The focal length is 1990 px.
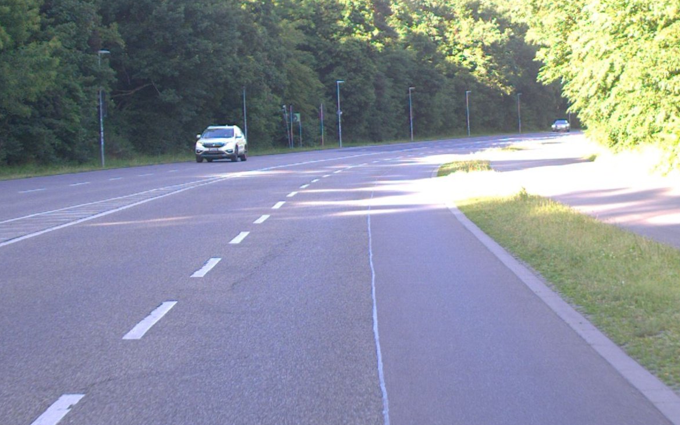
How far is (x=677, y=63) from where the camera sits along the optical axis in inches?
1992

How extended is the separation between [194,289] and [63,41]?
5492 cm

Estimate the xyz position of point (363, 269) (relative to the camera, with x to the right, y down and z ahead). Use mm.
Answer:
(251, 609, 21352)

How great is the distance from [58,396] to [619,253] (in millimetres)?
12084

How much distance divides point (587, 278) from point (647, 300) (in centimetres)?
255

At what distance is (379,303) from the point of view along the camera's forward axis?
56.9ft

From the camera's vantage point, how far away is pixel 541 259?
22.9 m

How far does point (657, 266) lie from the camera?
20.5m

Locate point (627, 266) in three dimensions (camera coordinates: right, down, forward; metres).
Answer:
(2.92, 0.54, 20.28)

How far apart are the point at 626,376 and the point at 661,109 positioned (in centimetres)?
4919

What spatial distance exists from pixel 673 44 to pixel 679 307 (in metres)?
36.6

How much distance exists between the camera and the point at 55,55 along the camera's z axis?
7242 cm

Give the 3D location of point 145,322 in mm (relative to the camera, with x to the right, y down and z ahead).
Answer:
(-1530, 857, 15726)

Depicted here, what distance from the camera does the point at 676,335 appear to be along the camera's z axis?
573 inches

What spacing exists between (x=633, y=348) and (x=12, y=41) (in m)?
59.7

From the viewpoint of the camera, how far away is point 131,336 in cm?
1473

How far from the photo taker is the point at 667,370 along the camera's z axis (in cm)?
1275

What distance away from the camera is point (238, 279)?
1991 cm
